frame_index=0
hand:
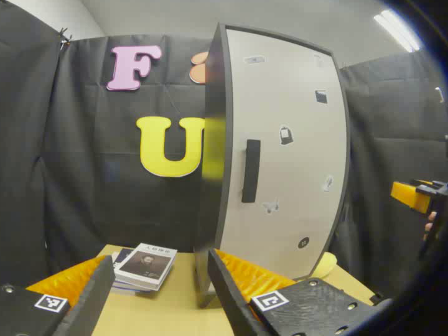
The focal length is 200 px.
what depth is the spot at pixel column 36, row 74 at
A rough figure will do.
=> Somewhere near 53 cm.
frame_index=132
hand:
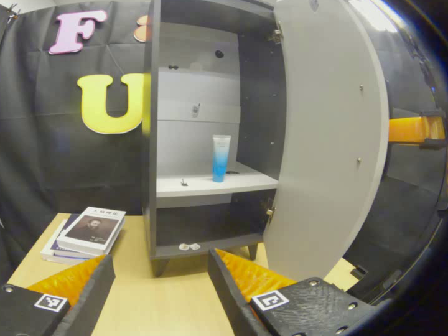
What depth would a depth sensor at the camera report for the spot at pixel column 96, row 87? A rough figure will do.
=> Estimated at 68 cm.
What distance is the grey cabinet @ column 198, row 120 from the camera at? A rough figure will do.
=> Around 73 cm.
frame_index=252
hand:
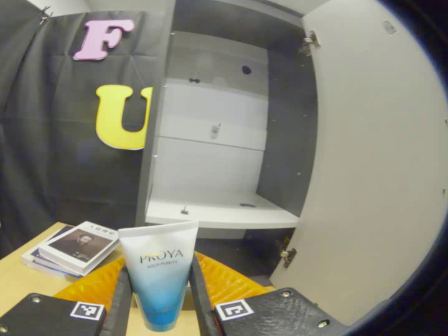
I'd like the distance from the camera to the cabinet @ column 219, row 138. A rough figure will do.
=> 66 cm, roughly.
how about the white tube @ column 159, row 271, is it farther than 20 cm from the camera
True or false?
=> false
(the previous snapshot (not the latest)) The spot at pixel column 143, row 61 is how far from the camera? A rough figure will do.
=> Roughly 78 cm.
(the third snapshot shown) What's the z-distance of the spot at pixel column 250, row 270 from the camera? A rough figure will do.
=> Around 50 cm.
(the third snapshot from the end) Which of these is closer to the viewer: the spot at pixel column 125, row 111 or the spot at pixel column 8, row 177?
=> Going with the spot at pixel column 8, row 177.
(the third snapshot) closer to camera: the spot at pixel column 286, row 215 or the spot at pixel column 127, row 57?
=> It's the spot at pixel column 286, row 215.
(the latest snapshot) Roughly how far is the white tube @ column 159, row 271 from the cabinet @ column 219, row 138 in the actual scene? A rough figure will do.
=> They're about 59 cm apart.
